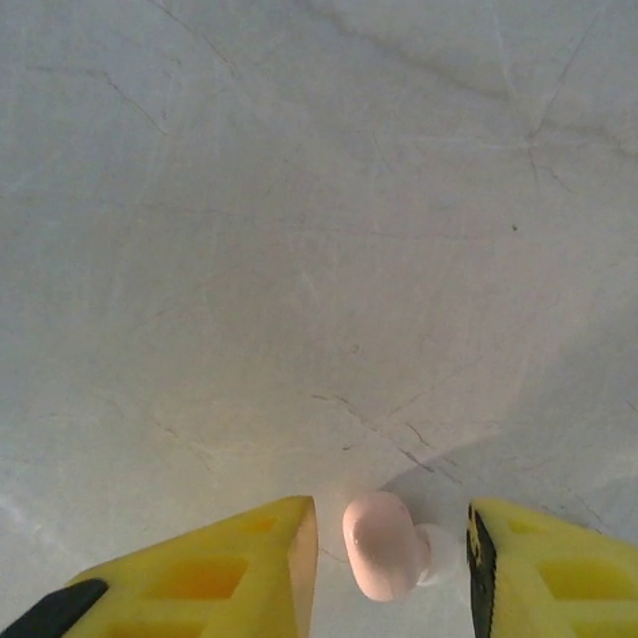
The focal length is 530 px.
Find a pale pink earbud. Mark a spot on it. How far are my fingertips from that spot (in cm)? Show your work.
Where the fingertips would meet: pixel (393, 525), depth ≈ 9.3 cm
Pale pink earbud: pixel (395, 553), depth ≈ 10.5 cm
Ahead = object depth - fingertip depth = 10.5 - 9.3 = 1.2 cm
Right of the fingertips ≈ 0.1 cm
Down from the fingertips ≈ 1.0 cm
Total distance = sqrt(ahead^2 + right^2 + down^2) = sqrt(1.2^2 + 0.1^2 + 1.0^2) = 1.6 cm
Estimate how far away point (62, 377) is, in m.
0.092
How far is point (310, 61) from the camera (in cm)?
9.3
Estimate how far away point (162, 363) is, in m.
0.096
